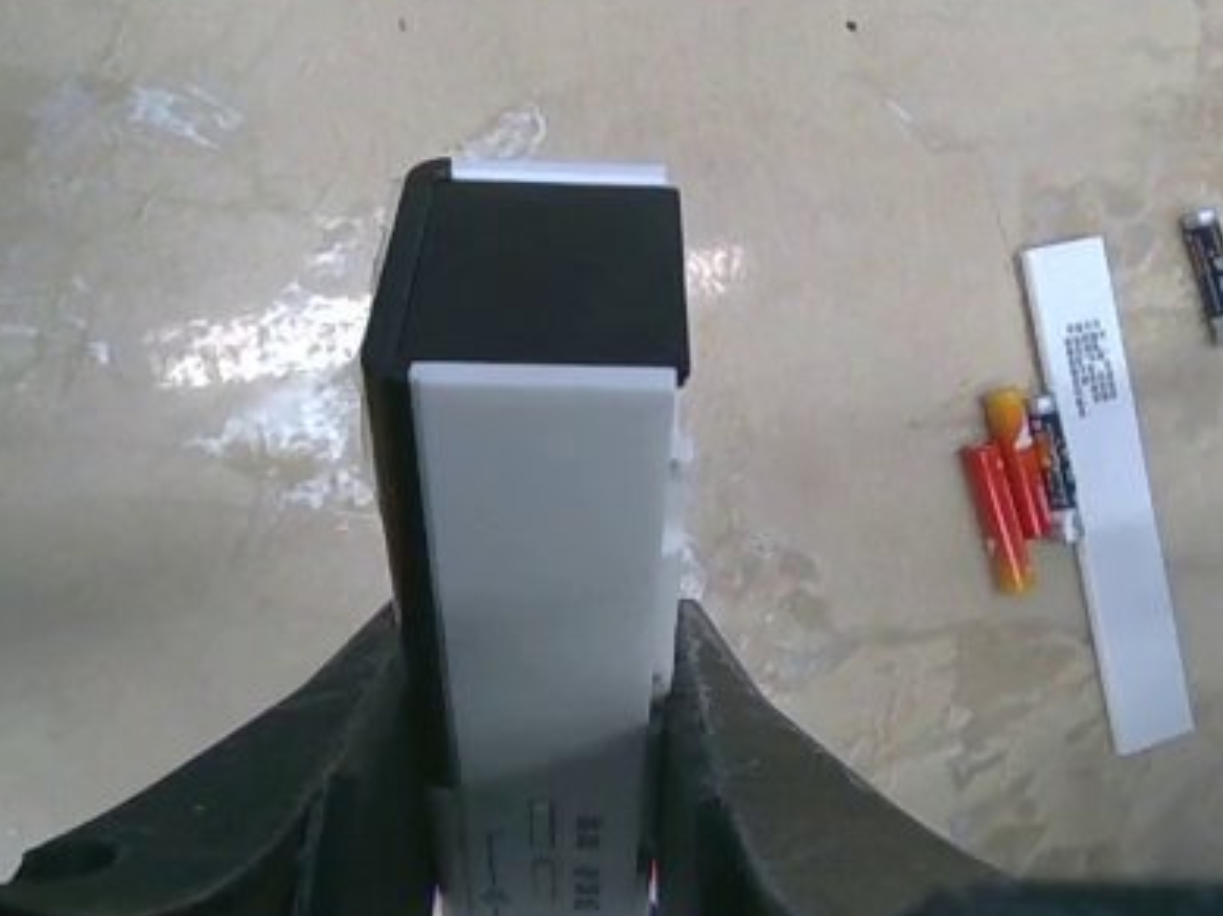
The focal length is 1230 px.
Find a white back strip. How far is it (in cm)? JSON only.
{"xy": [1105, 487], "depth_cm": 35.7}
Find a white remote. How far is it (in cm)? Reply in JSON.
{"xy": [537, 594], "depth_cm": 9.6}
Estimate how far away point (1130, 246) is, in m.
0.369
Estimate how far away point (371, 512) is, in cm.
29.1
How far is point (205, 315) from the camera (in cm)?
28.1
